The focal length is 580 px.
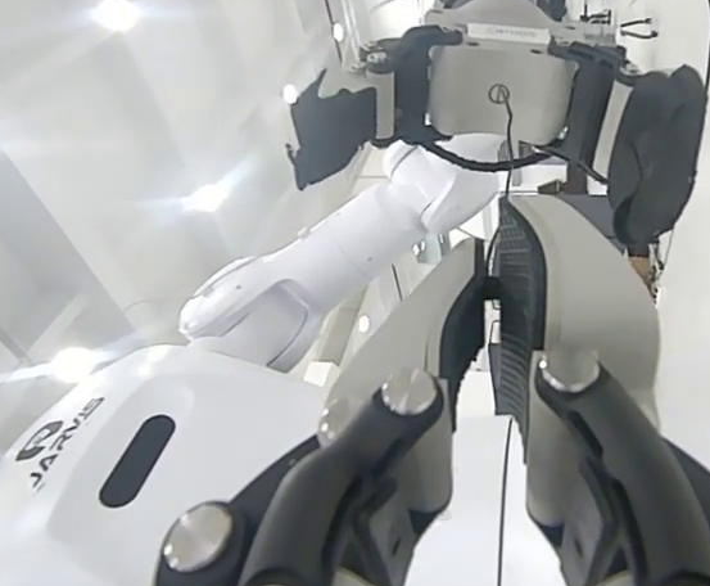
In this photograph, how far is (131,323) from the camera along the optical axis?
18.866 feet

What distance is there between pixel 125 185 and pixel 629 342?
5.881m

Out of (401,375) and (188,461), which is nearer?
(401,375)

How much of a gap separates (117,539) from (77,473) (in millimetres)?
56

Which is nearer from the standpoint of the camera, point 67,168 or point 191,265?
point 67,168

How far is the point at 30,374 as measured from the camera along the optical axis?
5435 mm

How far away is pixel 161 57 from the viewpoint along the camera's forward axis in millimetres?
5599

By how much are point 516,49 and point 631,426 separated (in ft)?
0.595

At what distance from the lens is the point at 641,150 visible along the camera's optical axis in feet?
0.601

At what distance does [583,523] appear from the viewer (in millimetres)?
83

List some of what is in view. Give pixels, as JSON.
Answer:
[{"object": "tie", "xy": [502, 523]}]

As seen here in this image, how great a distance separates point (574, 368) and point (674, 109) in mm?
131

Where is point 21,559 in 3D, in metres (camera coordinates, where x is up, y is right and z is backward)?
(-0.164, -0.200, -0.449)

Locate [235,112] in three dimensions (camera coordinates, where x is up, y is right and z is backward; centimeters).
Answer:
(194.4, -118.2, -632.9)

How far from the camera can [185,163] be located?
5984 mm

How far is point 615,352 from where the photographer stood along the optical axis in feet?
0.292

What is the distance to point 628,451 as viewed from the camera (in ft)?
0.237

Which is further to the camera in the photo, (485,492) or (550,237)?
(485,492)
